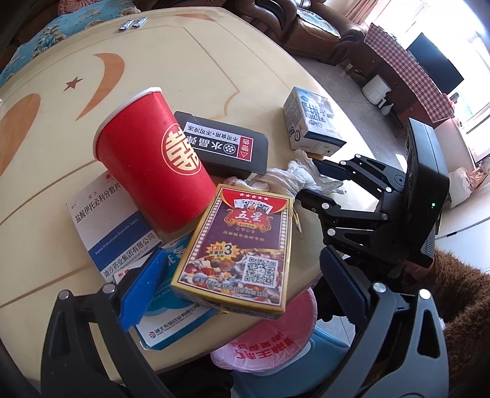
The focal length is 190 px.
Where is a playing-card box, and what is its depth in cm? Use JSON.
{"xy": [239, 247], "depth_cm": 10.5}
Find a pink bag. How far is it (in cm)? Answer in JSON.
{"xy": [269, 340], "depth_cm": 39.6}
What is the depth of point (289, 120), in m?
0.234
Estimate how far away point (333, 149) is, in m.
0.226
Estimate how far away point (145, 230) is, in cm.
12.9
